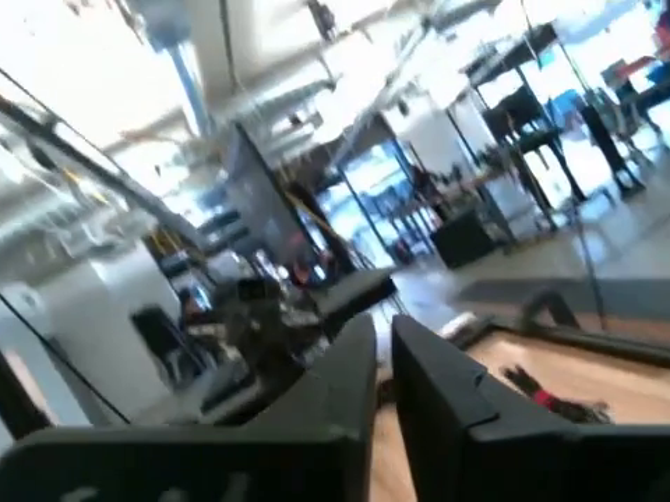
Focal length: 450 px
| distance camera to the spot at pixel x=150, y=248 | 5.621 m |
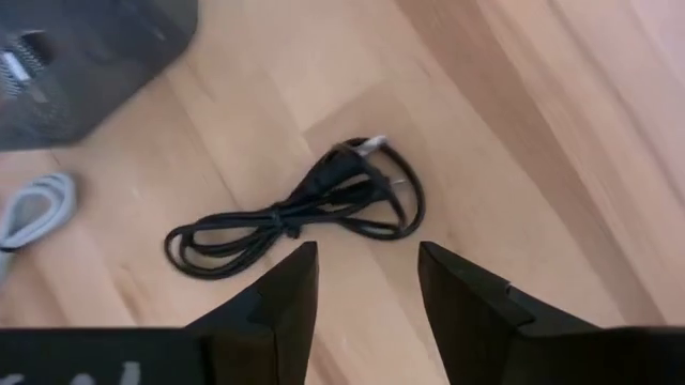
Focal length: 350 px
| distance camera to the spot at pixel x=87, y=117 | 0.187 m |
